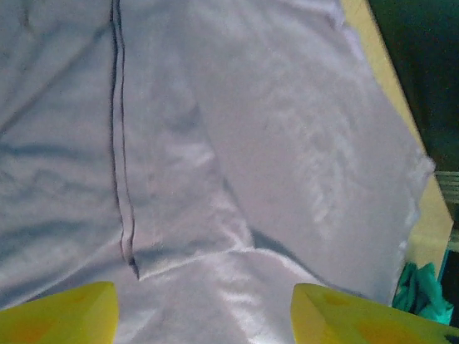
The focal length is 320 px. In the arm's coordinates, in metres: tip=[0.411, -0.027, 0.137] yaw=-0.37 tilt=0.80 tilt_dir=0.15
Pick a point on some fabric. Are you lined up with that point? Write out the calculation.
Fabric: pixel (193, 144)
Spot straight below the gripper: (62, 223)
Error right in the picture ≈ 0.095 m
Error up in the picture ≈ 0.045 m
Picture right, in the arm's axes = (cos(yaw), sin(yaw)) = (cos(-0.37), sin(-0.37)) = (0.932, -0.362)
Picture up, in the arm's axes = (-sin(yaw), cos(yaw)) = (0.362, 0.932)
Move = error right × picture right + error up × picture up = 0.095 × (0.932, -0.362) + 0.045 × (0.362, 0.932) = (0.105, 0.008) m
Target = tip + move = (0.411, -0.027) + (0.105, 0.008) = (0.516, -0.019) m
Distance to move = √(0.105² + 0.008²) = 0.105 m
Lined up (within 0.02 m)? 0.105 ≥ 0.02, so no
